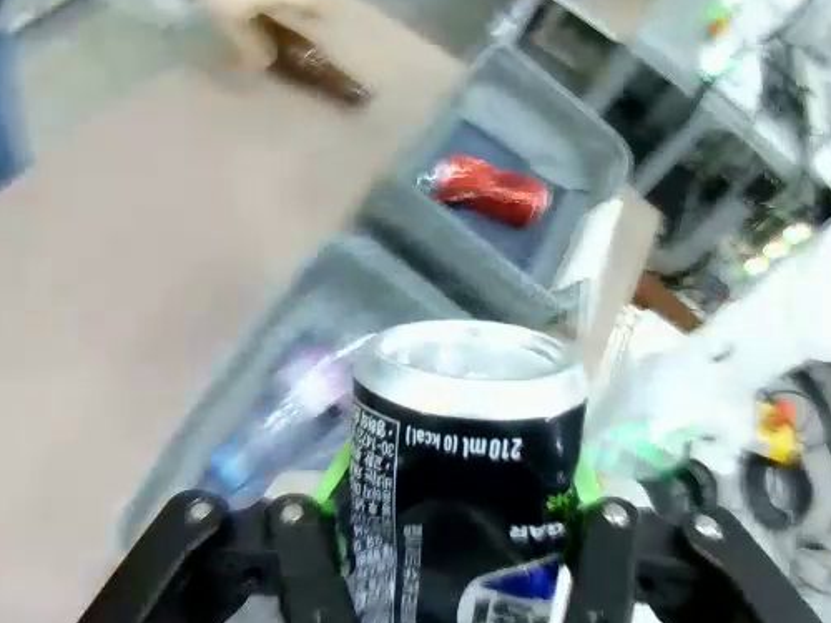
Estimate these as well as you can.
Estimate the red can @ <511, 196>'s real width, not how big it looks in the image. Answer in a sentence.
The red can @ <511, 196> measures 53 mm across.
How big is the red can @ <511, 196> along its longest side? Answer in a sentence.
The true length of the red can @ <511, 196>, not its pixel size, is 130 mm.
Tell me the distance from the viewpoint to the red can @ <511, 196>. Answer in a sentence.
Measured from the camera, the red can @ <511, 196> is 635 mm away.
